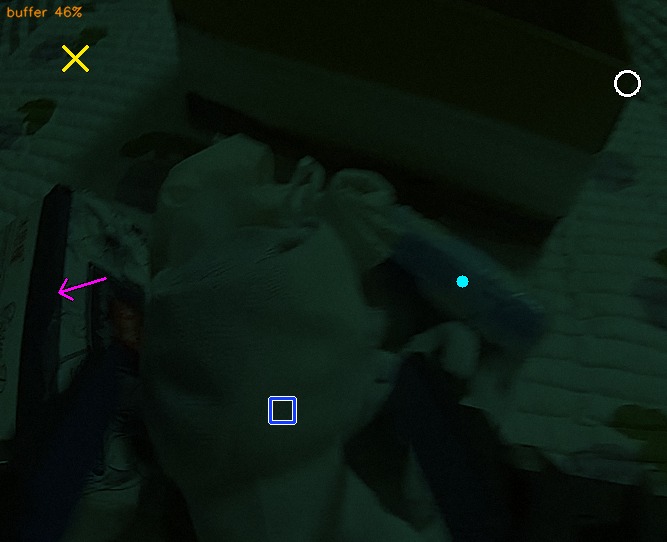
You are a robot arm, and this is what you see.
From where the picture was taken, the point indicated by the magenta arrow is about 12.8 cm away.
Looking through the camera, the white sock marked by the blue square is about 10.3 cm away.
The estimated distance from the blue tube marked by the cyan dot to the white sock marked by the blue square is 8.4 cm.
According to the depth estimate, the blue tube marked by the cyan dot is 16.2 cm from the camera.
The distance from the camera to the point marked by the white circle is 16.2 cm.
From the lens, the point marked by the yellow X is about 31.5 cm away.
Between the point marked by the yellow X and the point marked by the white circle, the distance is 35.9 cm.
